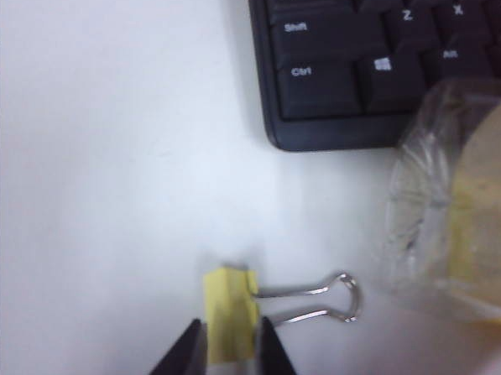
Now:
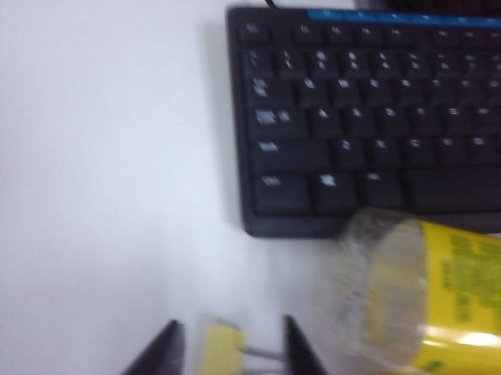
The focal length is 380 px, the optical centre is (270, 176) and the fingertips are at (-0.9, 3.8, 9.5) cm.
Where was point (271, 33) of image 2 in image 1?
out of view
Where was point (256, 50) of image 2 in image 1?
out of view
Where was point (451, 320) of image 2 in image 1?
out of view
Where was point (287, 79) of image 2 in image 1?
out of view
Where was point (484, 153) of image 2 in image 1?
out of view
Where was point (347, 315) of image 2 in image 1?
[418, 240]
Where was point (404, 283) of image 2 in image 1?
out of view
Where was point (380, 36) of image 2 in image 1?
out of view
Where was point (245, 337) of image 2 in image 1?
[260, 277]
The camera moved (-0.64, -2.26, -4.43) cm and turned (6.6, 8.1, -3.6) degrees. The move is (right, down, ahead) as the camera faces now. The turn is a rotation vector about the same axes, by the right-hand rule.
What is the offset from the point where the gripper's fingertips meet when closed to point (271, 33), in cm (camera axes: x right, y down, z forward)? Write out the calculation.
Same point in image 1: out of view, so can't triangulate
Depth by eye ≈ 21.5 cm
Right of the camera = (x - centre x) × depth / focal length = (271 - 270) × 21.5 / 380 = 0.1 cm
Down from the camera = (y - centre y) × depth / focal length = (33 - 176) × 21.5 / 380 = -8.1 cm
From the fingertips = (right, down, depth) - fingertips = (0.1, -8.1, 21.5) - (-0.9, 3.8, 9.5) = (1.0, -11.9, 12.0) cm
Would the fingertips close on that exact spot? no
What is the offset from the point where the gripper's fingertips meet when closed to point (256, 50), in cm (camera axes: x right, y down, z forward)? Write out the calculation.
Same point in image 1: out of view, so can't triangulate
Depth by eye ≈ 20.9 cm
Right of the camera = (x - centre x) × depth / focal length = (256 - 270) × 20.9 / 380 = -0.8 cm
Down from the camera = (y - centre y) × depth / focal length = (50 - 176) × 20.9 / 380 = -6.9 cm
From the fingertips = (right, down, depth) - fingertips = (-0.8, -6.9, 20.9) - (-0.9, 3.8, 9.5) = (0.1, -10.7, 11.4) cm
Would the fingertips close on that exact spot? no
